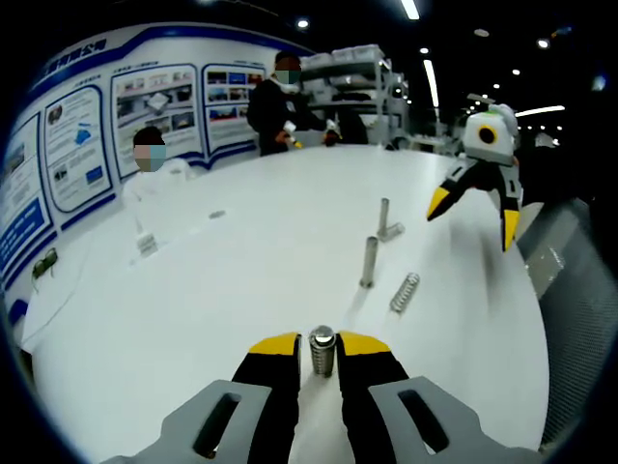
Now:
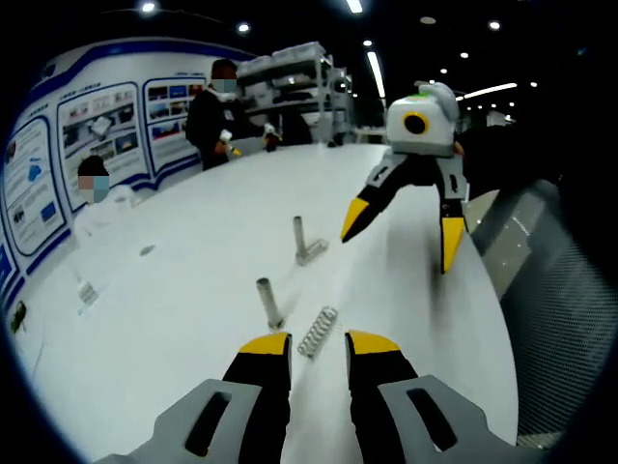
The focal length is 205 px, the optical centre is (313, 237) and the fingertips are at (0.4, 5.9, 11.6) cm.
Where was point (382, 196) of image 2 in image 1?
[457, 191]
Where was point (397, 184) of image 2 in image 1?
[466, 184]
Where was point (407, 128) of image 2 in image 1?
[481, 137]
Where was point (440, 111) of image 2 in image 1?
[505, 128]
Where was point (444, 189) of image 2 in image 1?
[505, 190]
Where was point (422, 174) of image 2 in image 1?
[488, 177]
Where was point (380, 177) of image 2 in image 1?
[457, 174]
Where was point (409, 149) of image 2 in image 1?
[480, 155]
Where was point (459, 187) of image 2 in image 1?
[516, 190]
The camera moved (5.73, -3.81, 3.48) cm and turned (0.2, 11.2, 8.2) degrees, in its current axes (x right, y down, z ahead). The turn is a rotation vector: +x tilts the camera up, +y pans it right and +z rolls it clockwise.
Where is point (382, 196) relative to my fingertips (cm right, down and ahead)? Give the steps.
In image 1: (457, 191)
Lens distortion: too large to triangulate
Estimated depth ≈ 20.8 cm
Right of the camera ≈ 7.4 cm
Down from the camera ≈ -4.3 cm
Offset = (right, down, depth) − fingertips = (7.4, -4.3, 20.8) − (0.4, 5.9, 11.6) = (7.0, -10.2, 9.2) cm
Is that point where the fingertips would close? no
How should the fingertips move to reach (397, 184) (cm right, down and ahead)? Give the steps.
In image 1: (466, 184)
Lens distortion: too large to triangulate
Estimated depth ≈ 21.5 cm
Right of the camera ≈ 9.5 cm
Down from the camera ≈ -6.0 cm
Offset = (right, down, depth) − fingertips = (9.5, -6.0, 21.5) − (0.4, 5.9, 11.6) = (9.1, -11.9, 9.9) cm
Is that point where the fingertips would close? no
